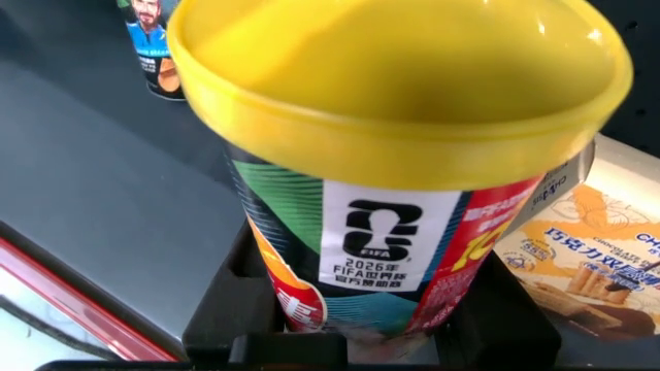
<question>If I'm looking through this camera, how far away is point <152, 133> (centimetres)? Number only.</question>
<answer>31.6</answer>
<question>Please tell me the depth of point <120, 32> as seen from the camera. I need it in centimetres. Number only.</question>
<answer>39.5</answer>
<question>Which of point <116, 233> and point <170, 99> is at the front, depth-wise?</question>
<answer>point <116, 233></answer>
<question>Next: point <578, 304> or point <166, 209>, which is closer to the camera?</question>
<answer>point <578, 304></answer>
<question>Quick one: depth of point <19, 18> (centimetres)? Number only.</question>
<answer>39.5</answer>
